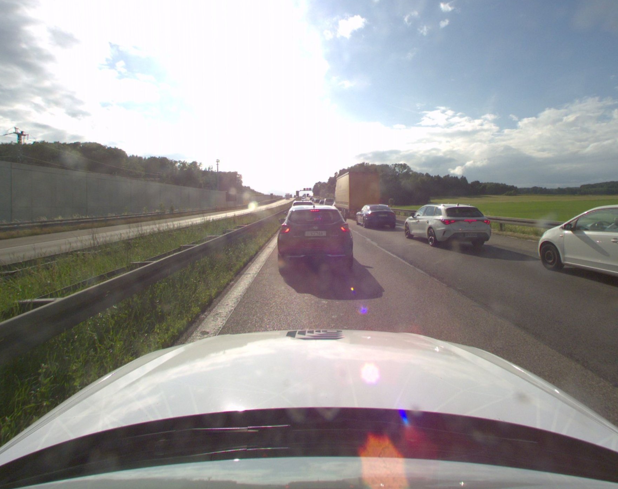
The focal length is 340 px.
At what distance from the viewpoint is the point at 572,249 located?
6.94m

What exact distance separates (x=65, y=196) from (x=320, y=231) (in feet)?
125

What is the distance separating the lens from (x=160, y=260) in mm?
6171

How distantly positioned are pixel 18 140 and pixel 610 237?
2858 inches

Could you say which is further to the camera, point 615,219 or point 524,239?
point 524,239

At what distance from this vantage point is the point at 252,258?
976 centimetres

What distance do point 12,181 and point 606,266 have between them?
38491mm

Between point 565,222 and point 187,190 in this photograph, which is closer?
point 565,222

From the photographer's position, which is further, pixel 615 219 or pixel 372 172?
pixel 372 172

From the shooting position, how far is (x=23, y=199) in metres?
30.0

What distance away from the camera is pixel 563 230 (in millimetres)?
7202

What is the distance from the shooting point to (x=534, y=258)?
8.94 meters

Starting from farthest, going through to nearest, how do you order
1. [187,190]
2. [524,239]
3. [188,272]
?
[187,190] → [524,239] → [188,272]

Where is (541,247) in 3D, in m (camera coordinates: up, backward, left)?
(-0.06, -7.83, -5.29)

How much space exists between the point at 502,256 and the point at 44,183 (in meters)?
38.8

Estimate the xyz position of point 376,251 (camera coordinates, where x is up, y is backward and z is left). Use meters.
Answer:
(-0.17, -10.58, -2.06)

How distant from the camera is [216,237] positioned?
889 cm

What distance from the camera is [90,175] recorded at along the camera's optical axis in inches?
1543

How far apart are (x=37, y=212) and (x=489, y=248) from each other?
37508mm

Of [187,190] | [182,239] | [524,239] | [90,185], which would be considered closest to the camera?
[182,239]

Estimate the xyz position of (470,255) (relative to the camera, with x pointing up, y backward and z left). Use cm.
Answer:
(-29, -950, -443)

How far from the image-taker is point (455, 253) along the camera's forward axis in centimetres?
997

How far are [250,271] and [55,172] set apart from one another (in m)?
36.2
